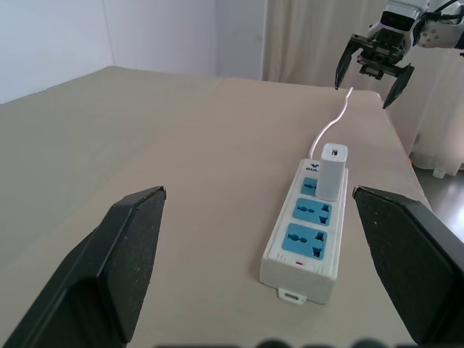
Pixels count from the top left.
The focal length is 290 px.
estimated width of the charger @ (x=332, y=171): 0.9 in
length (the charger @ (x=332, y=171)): 2.2 in
